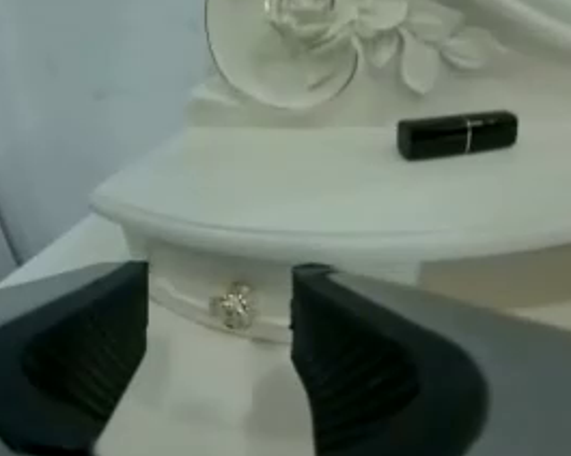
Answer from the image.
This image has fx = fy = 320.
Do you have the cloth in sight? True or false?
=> False.
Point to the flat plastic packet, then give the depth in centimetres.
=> This image doesn't seem to have a flat plastic packet in it.
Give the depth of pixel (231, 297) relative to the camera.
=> Around 19.2 centimetres.
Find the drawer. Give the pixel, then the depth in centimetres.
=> (184, 295), 20.9 centimetres
